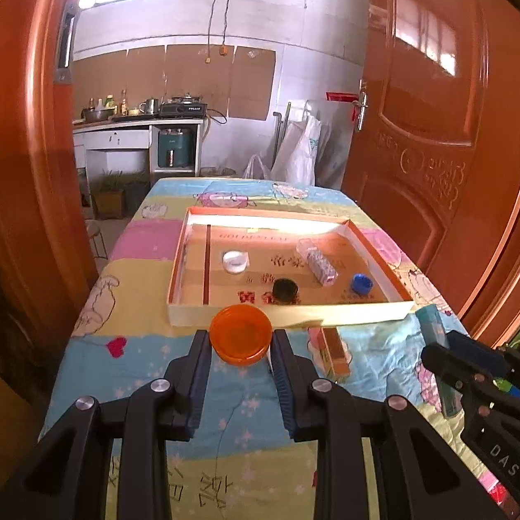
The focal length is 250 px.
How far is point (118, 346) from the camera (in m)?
0.221
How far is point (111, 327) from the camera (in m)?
0.238
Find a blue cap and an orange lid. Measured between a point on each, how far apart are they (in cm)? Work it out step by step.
Blue cap: pixel (360, 283), depth ≈ 32.9 cm
Orange lid: pixel (240, 330), depth ≈ 12.1 cm
Offset across the image ≈ 16.6 cm
Depth offset = 32.9 - 12.1 = 20.8 cm
Straight-line distance = √(offset across the image² + depth offset²) = √(16.6² + 20.8²) = 26.6 cm
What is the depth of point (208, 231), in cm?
41.2
